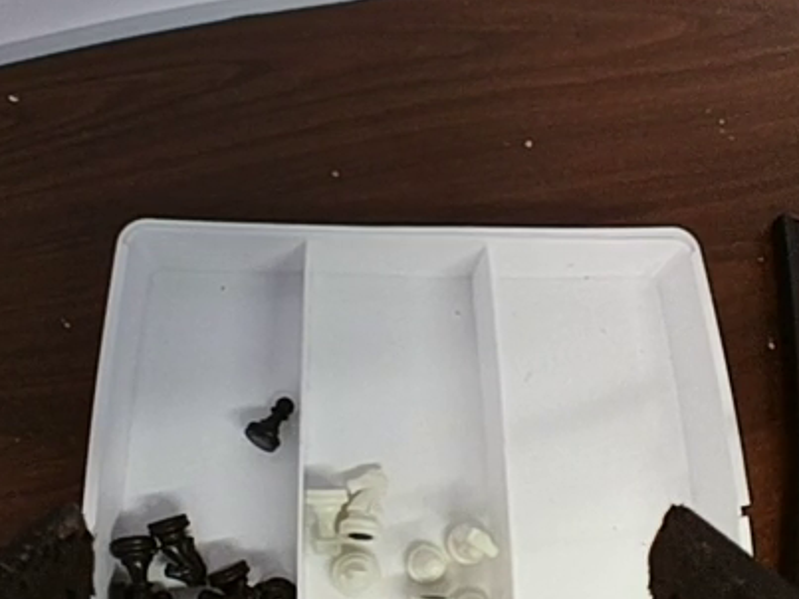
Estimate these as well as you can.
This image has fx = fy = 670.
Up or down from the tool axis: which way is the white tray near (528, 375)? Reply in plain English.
Go down.
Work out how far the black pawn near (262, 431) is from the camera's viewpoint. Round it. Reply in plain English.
Roughly 27 centimeters.
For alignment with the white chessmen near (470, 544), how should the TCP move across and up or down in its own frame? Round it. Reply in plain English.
Move 4 centimeters right and 13 centimeters down.
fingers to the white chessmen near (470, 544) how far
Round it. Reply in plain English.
Looks like 16 centimeters.
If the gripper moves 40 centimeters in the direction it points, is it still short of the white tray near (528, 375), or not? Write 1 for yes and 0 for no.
0
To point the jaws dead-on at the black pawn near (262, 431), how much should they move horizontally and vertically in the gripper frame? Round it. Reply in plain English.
The gripper should go 5 centimeters left and 11 centimeters down.
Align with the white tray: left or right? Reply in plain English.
Easy: right.
